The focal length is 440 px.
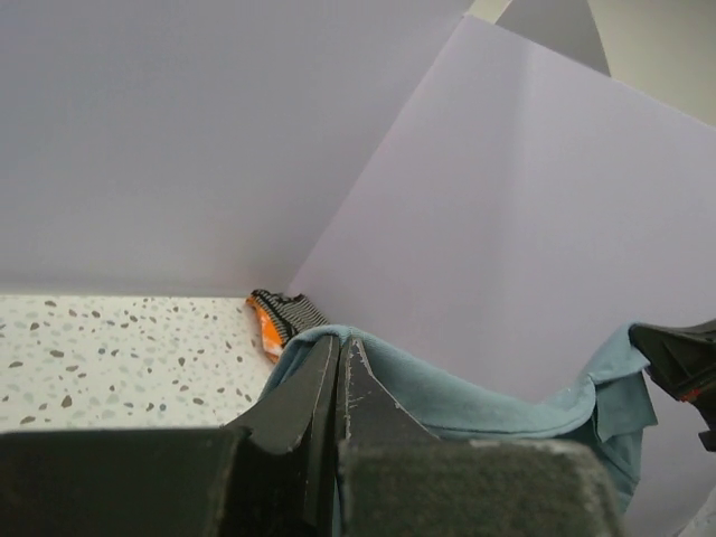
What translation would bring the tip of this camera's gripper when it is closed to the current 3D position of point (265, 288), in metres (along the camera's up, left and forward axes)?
(-0.023, 0.287, 1.145)

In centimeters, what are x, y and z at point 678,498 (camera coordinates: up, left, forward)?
(-40.8, -56.4, 77.7)

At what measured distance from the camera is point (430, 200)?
1.103 meters

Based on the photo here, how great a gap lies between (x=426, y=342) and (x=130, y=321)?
66.9 centimetres

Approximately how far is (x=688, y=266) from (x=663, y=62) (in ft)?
4.664

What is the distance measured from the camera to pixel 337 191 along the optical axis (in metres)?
1.214

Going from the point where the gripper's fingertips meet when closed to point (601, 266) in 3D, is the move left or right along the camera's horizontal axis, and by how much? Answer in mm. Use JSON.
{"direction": "right", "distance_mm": 485}

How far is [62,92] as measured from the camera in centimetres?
65.9

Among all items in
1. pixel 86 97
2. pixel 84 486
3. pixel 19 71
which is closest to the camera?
pixel 84 486

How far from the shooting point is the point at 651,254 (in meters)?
0.827

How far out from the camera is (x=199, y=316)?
103.7cm

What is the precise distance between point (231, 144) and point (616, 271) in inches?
32.43

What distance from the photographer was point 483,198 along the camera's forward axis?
1.023 m

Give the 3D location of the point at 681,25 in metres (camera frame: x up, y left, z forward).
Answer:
(0.985, -1.263, 1.723)

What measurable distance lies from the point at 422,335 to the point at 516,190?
409 mm

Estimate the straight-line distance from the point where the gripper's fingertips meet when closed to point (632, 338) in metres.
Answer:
0.446

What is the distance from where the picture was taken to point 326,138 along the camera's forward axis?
1061 millimetres

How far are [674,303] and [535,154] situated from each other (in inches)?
16.04

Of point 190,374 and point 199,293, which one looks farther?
point 199,293

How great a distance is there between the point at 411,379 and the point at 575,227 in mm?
868

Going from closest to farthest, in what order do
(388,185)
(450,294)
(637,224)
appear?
(637,224) < (450,294) < (388,185)

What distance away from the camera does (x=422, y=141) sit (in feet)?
3.695

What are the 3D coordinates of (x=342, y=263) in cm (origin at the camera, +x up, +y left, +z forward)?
(2.5, 6.4, 124.8)

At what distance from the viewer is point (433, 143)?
43.64 inches

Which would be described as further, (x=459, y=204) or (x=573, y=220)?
(x=459, y=204)

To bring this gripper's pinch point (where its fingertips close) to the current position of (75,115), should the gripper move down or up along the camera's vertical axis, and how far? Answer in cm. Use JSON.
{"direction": "up", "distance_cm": 27.5}
